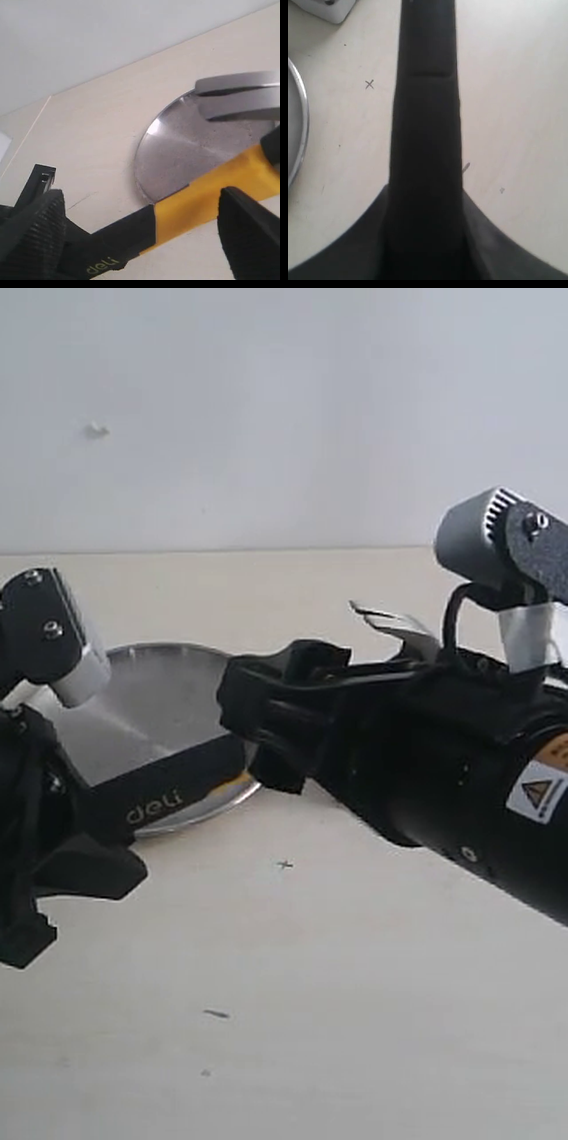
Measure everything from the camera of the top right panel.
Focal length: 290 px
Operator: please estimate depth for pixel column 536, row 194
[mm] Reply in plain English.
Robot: I'd say 224 mm.
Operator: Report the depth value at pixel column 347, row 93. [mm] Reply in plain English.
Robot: 236 mm or so.
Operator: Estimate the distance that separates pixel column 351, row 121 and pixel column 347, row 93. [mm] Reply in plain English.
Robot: Roughly 25 mm.
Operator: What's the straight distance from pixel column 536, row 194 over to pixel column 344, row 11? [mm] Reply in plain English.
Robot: 217 mm
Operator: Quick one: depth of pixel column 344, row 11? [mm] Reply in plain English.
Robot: Around 244 mm.
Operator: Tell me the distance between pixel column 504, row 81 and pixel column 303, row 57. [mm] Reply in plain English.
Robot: It comes to 173 mm.
